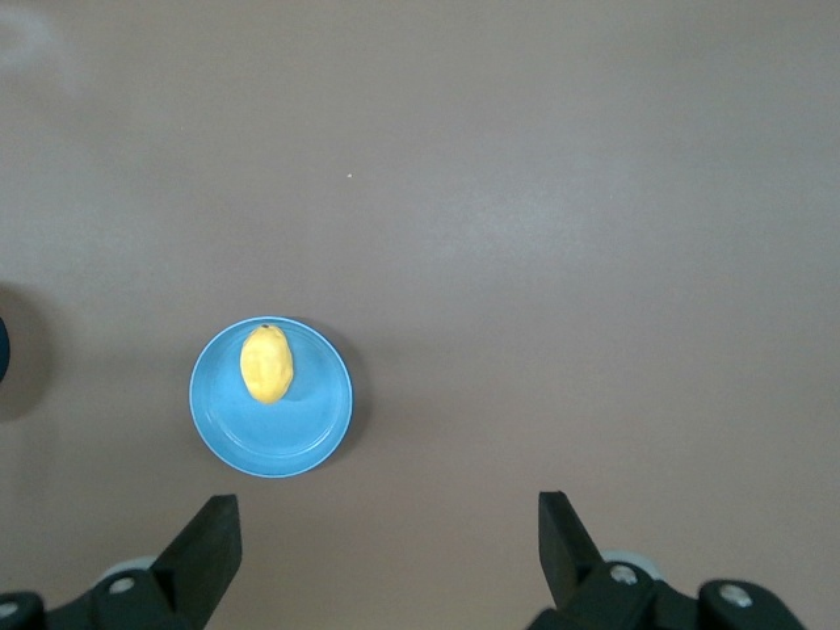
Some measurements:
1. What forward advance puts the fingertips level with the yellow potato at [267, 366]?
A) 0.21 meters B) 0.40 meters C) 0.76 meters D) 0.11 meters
B
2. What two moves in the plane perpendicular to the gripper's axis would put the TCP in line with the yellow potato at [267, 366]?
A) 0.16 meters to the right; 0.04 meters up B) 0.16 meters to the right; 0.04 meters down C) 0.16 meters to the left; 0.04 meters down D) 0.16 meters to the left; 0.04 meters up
C
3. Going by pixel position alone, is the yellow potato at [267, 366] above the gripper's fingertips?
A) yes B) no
A
